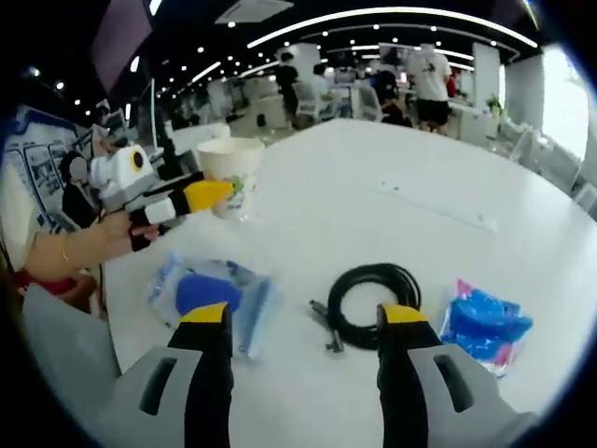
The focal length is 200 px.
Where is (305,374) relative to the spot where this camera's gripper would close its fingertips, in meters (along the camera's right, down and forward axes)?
(-0.008, 0.096, 0.023)

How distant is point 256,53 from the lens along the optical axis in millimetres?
3417

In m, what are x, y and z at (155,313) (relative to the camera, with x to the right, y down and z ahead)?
(-0.221, 0.140, 0.211)

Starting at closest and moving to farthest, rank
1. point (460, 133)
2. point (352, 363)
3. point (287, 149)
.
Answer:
point (352, 363) → point (287, 149) → point (460, 133)

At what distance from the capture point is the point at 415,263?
9.13 inches

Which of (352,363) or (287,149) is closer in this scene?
(352,363)

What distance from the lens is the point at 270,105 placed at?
3912mm

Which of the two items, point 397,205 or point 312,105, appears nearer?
point 397,205

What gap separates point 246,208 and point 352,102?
11.308ft

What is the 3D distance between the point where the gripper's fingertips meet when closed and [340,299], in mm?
93

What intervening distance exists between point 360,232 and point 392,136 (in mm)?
552

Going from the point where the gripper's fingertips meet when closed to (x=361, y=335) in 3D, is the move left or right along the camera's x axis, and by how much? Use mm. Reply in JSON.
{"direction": "right", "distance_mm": 47}

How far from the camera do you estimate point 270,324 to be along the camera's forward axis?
20.0 cm

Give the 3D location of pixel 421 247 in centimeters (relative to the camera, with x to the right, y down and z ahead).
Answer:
(17.3, 4.0, 25.0)

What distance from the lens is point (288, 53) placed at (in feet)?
8.19

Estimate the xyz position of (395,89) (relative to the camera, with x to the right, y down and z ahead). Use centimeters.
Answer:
(108.5, -152.2, 174.5)

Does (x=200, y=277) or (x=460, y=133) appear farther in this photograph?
(x=460, y=133)

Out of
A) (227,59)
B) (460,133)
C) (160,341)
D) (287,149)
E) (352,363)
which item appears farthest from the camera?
(227,59)

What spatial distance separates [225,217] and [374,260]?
0.19 metres

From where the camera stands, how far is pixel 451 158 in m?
0.47

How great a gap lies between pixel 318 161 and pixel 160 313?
50.0 centimetres

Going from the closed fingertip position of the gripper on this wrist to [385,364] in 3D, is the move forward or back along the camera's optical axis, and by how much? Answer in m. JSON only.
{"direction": "back", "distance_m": 0.065}

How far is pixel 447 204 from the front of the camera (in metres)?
0.31

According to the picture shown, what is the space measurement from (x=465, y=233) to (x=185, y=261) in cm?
47.0

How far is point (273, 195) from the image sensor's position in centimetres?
41.5

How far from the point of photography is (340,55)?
7.741ft

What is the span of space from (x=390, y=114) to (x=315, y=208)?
219.4cm
